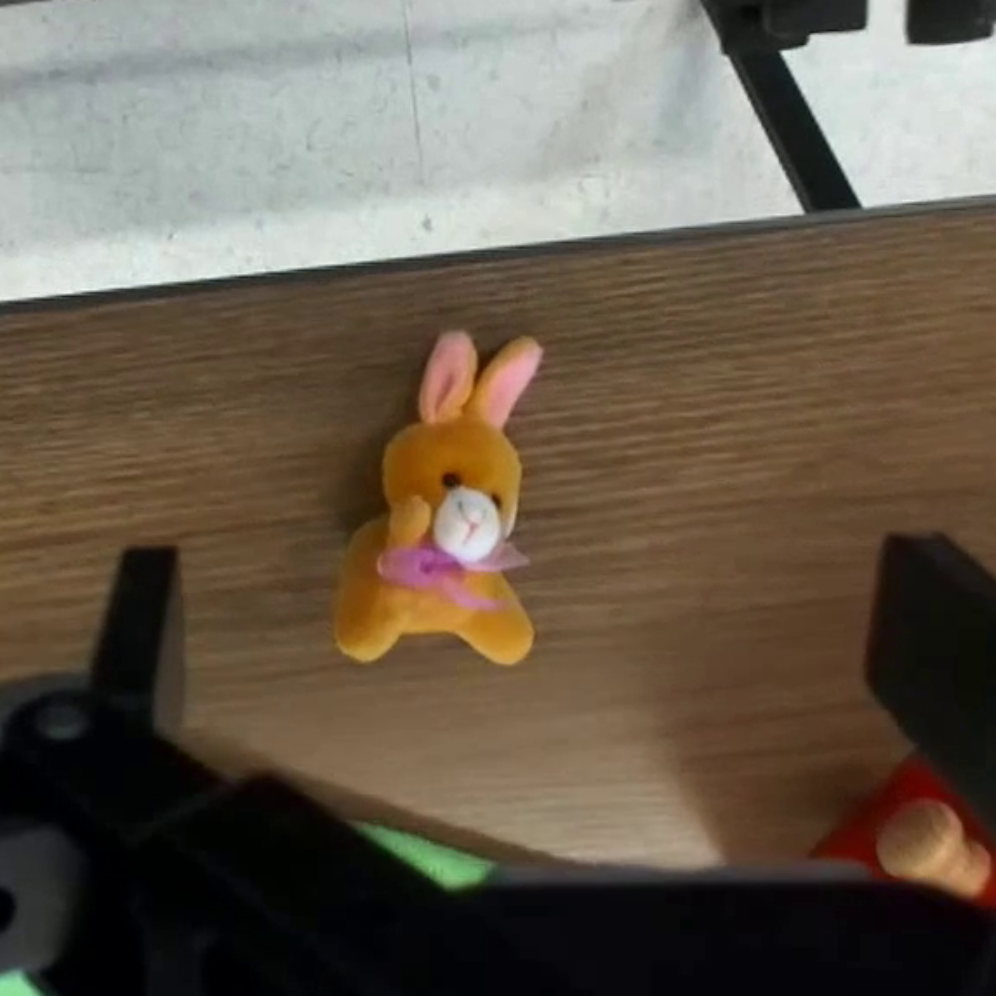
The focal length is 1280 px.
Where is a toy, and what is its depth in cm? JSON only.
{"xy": [430, 557], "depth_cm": 29.8}
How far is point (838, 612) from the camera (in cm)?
34.6
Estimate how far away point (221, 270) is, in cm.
103.1
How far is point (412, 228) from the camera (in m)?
1.025
